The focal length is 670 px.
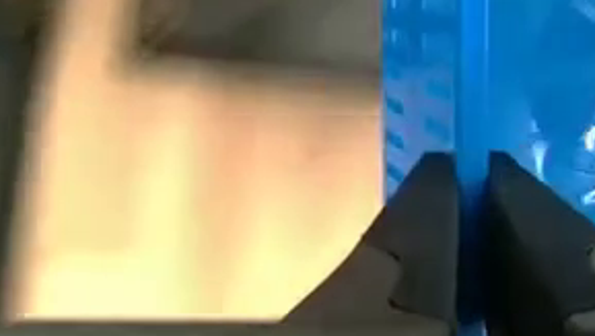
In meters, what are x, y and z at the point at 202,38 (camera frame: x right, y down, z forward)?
(-0.046, -0.064, 0.333)

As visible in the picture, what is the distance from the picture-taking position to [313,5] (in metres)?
0.340

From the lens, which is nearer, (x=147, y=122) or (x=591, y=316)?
(x=591, y=316)

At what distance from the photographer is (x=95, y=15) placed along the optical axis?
13.18 inches

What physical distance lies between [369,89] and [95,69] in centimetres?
13.5

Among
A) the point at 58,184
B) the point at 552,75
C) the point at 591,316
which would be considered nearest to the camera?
the point at 591,316

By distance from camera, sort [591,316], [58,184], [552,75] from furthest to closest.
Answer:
1. [58,184]
2. [552,75]
3. [591,316]

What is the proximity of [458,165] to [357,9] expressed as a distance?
0.260 metres

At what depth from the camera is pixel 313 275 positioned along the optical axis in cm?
34.0

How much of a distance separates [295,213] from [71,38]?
0.138 meters

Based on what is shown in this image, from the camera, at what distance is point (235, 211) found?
0.338m

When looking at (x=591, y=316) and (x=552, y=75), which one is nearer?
(x=591, y=316)

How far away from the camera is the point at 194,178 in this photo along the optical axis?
33.7 centimetres

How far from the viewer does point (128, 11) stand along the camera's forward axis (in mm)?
331

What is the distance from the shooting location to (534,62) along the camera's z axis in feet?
0.573

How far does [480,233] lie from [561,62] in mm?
113

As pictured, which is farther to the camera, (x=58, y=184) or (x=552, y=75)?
(x=58, y=184)

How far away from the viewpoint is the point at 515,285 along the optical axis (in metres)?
0.068

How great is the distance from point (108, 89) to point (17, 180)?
0.057 m

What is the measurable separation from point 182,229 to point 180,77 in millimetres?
74

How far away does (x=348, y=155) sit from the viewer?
34.4 centimetres

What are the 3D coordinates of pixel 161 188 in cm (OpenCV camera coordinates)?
(-6.4, 0.9, 33.5)

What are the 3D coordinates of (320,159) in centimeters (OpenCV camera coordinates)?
(1.2, -0.5, 34.3)
